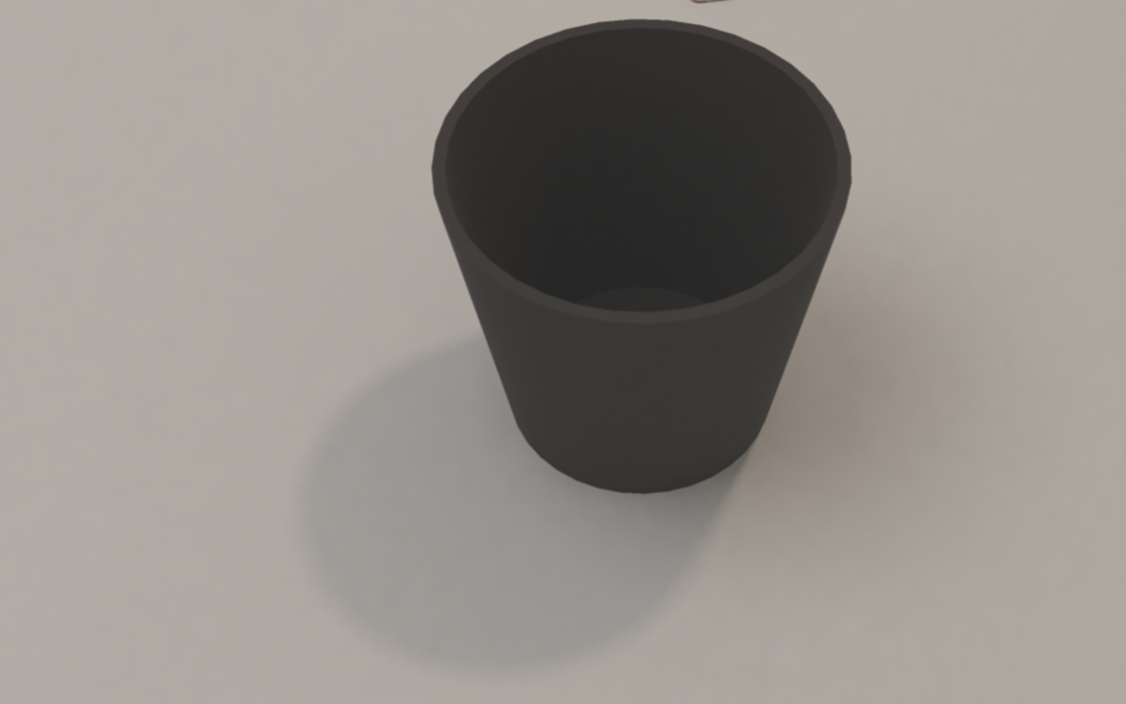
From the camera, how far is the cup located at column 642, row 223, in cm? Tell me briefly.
Estimated at 54.5 cm.

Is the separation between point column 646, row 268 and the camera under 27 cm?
no

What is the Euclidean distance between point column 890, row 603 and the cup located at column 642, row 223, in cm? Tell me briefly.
Straight line: 11.1 cm.

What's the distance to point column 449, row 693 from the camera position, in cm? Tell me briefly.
Roughly 49.0 cm from the viewpoint.

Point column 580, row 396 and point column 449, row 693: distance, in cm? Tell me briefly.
About 7.1 cm.

